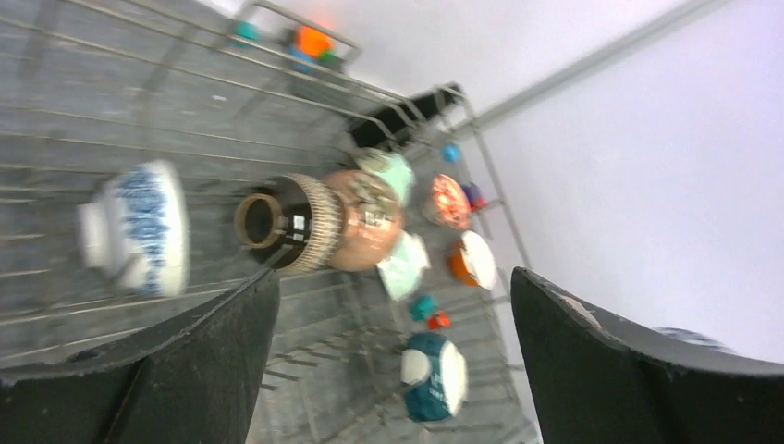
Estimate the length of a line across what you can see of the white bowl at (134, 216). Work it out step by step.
Physical span ≈ 9.5 cm
Opposite edges: (128, 170), (139, 294)
Span in pixels = √((139 - 128)² + (294 - 170)²) = 124 px
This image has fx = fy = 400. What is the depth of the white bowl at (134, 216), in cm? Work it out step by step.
Depth = focal length × physical span / span in pixels = 400 × 9.5 / 124 = 30.6 cm
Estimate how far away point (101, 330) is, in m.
0.34
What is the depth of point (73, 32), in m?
0.41
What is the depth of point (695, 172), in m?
0.74
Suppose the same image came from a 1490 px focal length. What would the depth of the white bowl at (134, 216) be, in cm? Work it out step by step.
Depth = focal length × physical span / span in pixels = 1490 × 9.5 / 124 = 114.2 cm
